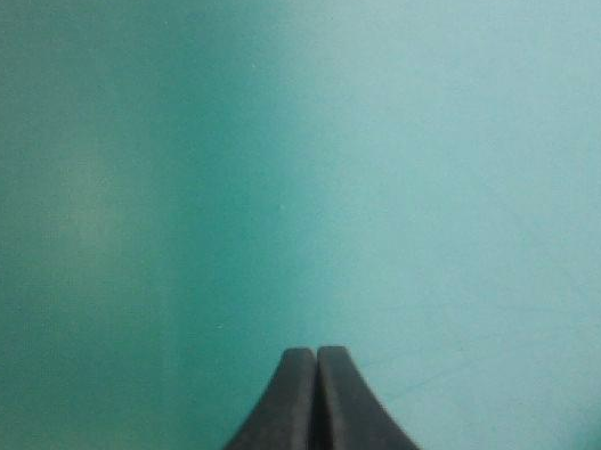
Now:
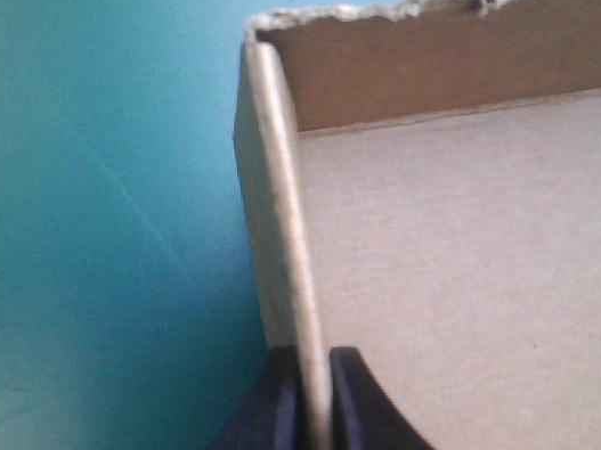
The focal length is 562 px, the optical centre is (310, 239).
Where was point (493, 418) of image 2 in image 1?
out of view
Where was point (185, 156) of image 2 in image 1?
[581, 205]
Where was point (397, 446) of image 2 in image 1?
on the gripper
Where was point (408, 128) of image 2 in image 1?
out of view
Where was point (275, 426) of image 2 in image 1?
on the gripper
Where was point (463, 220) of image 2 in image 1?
out of view
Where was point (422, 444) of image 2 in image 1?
on the gripper
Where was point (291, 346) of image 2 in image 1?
on the gripper
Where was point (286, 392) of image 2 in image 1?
on the gripper
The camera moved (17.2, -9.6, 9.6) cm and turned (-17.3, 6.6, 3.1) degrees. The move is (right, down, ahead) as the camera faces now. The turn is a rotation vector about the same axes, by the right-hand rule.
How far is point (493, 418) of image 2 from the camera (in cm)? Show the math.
Match in image 1: out of view, so can't triangulate
Depth: about 17.2 cm
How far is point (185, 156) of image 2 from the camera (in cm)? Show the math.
Match in image 1: (581, 205)
Lens distortion: small
Corrected for the turn = (581, 205) rotated by (17.3, -6.6, -3.1) degrees = (513, 18)
Disparity in x = 513 - 185 = 328 px
Pixels from centre = 513 - 310 = 203 px
Depth = (focal length * move right - pixels from centre * move ahead) / disparity = (562 * 17.2 - 203 * 9.6) / 328 = (9666.4 - 1948.8) / 328 = 7717.6 / 328 = 23.5 cm
